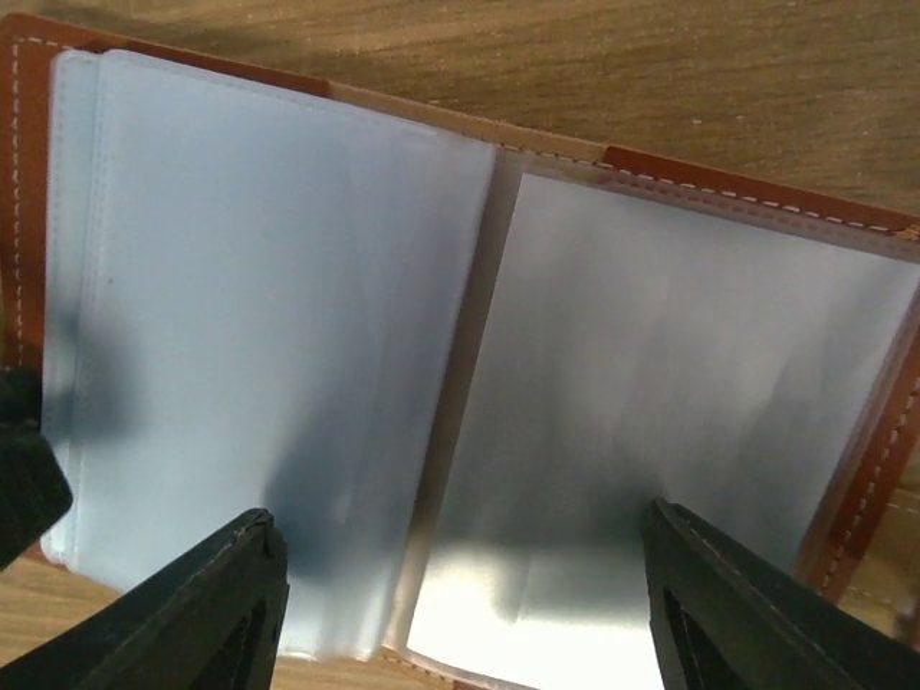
**Question:** Which side of the fingers is the brown card holder @ (867, 477) on, and how far over? Tell me briefly.
**Answer:** About 0.07m to the right, I think.

**Question:** The brown card holder @ (867, 477) is how far from the camera? Tell me briefly.
**Answer:** The camera is 0.09m from the brown card holder @ (867, 477).

